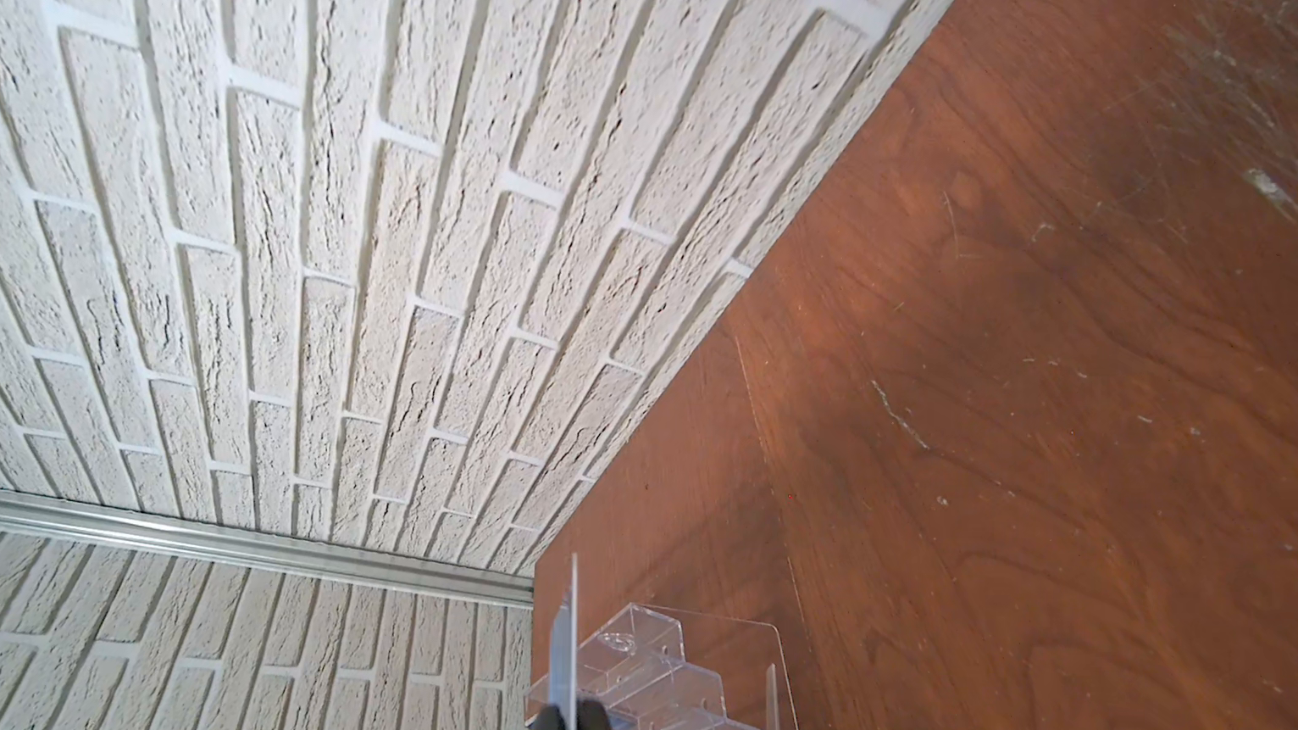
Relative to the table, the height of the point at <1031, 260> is 0.0 in.
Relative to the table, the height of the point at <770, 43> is 3.2 in.
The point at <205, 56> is 15.6 in above the table.
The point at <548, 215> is 6.6 in above the table.
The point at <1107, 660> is 0.0 in above the table.
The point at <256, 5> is 14.4 in above the table.
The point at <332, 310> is 12.3 in above the table.
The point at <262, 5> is 14.2 in above the table.
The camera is 9.5 in above the table.
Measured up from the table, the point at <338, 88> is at 12.4 in.
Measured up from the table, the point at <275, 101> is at 14.0 in.
